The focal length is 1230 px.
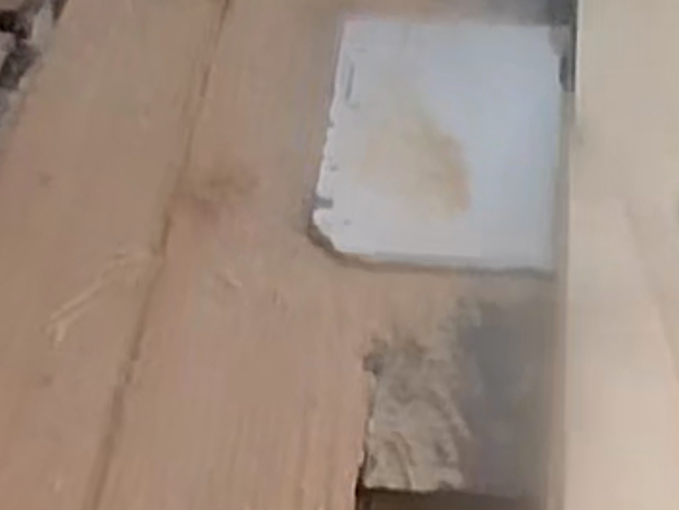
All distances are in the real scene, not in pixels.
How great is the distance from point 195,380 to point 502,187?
0.614 ft

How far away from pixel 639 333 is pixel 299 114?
0.23 meters

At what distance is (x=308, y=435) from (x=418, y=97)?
0.687ft

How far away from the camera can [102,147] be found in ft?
2.27

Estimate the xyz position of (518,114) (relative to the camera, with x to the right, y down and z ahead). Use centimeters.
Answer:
(9.7, -7.6, 66.4)

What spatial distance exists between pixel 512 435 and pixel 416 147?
0.578ft

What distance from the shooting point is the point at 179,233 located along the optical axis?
25.59 inches

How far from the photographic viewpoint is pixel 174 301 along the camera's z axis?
628mm

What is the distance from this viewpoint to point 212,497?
56.6 cm

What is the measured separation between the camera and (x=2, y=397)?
613 mm

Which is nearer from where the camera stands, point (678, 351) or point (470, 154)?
point (678, 351)

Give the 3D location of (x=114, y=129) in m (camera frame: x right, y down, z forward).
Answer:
(-0.124, -0.069, 0.698)

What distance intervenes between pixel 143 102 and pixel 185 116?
2.7 centimetres

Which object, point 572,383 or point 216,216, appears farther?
point 216,216

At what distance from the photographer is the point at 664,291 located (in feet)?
1.86

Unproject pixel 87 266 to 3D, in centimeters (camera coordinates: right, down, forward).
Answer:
(-12.9, 0.6, 64.8)

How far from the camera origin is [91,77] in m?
0.73

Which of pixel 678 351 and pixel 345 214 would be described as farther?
pixel 345 214

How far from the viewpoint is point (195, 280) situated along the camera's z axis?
0.63 meters

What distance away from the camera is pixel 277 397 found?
1.930ft

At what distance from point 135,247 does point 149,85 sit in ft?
0.37
